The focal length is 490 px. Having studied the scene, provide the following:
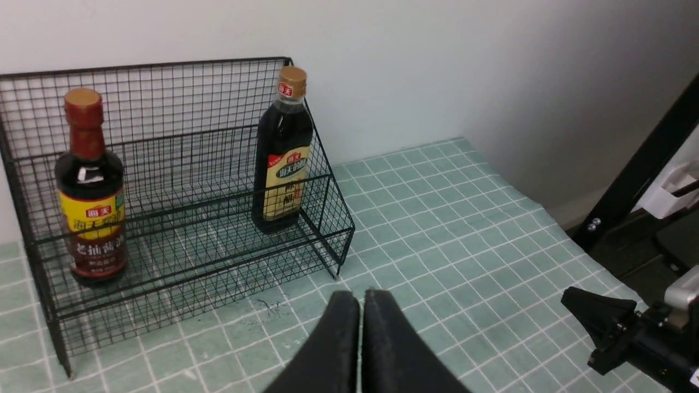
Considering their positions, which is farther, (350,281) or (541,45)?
(541,45)

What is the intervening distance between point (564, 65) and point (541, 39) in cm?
15.5

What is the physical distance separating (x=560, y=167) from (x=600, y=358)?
1050 mm

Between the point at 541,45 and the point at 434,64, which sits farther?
the point at 541,45

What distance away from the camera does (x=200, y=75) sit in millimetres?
650

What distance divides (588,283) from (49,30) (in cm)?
86.3

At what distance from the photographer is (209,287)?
0.66 metres

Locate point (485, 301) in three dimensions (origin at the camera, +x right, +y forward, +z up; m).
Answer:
(0.207, 0.765, -0.153)

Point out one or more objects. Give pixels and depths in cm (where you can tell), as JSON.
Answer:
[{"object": "checked tablecloth", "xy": [437, 228], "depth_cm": 85.6}, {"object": "wire rack", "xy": [181, 248]}]

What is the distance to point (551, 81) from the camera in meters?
1.12

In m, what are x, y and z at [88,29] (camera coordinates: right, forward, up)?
(-0.285, 0.537, 0.188)

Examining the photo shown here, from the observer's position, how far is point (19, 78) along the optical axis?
528mm

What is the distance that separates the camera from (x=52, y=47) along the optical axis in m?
0.53

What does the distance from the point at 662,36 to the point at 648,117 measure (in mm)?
412

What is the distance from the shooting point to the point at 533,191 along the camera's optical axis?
1528 mm

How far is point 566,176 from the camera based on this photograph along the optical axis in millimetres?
1579

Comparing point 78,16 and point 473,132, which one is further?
point 473,132

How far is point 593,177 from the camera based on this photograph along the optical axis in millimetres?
1722
